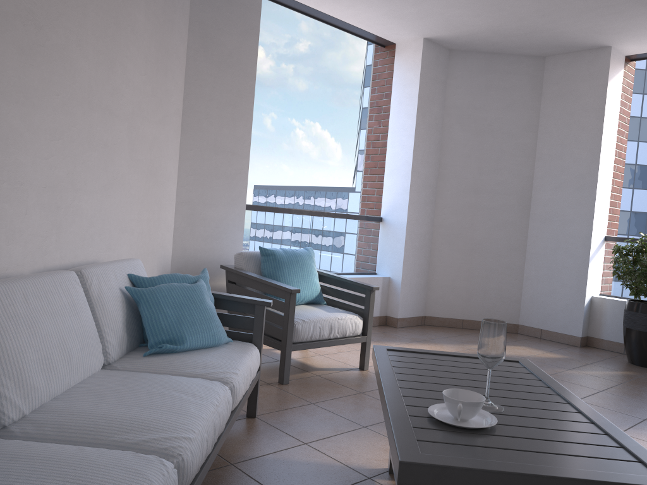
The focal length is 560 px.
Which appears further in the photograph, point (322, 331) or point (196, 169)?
point (196, 169)

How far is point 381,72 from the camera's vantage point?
5.92m

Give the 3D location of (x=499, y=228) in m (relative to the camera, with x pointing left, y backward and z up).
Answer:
(-1.85, -5.89, 0.15)

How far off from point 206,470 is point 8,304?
2.55 feet

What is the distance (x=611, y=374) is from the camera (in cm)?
444

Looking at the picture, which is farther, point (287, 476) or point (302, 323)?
point (302, 323)

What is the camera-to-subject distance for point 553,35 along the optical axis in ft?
16.9

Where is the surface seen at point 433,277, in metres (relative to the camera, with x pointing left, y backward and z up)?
(-1.16, -5.94, -0.37)

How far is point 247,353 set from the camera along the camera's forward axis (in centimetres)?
255

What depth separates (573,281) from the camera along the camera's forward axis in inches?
217

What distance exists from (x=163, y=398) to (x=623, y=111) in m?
5.55

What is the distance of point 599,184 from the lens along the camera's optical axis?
542cm

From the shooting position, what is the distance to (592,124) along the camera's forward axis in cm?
543

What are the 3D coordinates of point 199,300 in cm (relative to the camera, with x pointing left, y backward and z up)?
(56, -255, -27)

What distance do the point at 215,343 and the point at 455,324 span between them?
3942 millimetres

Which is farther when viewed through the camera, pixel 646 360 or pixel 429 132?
pixel 429 132

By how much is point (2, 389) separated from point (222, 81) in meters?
2.97

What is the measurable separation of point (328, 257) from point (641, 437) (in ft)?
9.95

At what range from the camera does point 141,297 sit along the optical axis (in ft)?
7.89

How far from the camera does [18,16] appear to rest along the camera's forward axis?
1.92m

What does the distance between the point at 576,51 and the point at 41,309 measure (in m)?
5.50

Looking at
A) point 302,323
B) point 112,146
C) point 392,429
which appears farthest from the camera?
point 302,323

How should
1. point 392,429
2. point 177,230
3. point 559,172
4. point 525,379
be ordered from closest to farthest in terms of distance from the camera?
point 392,429, point 525,379, point 177,230, point 559,172
